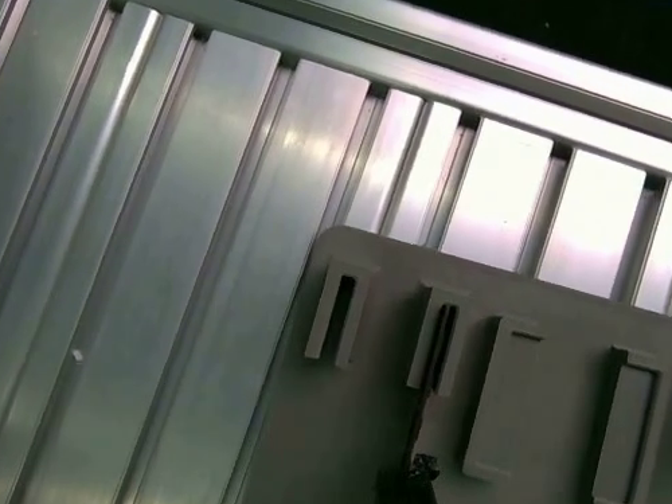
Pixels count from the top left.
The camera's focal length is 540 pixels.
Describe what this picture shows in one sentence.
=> A dark grey plate with raised, slot-like holders sits on a shiny, grooved metal surface, with a small dark object at the bottom edge of the view.
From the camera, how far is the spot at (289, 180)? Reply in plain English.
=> Relative to the camera, the spot at (289, 180) sits at a depth of 21.3 cm.
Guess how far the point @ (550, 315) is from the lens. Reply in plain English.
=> The point @ (550, 315) appears at a camera distance of 20.4 cm.
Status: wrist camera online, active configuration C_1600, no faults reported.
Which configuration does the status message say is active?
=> The active configuration is C_1600.
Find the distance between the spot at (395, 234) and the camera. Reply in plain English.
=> The spot at (395, 234) has a depth from the camera of 21.2 cm.
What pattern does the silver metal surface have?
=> It has long parallel grooves that run between flat, shiny strips.
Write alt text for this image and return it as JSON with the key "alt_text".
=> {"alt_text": "Close-up of a grey plate with raised slotted features resting on a ridged silver metal surface"}
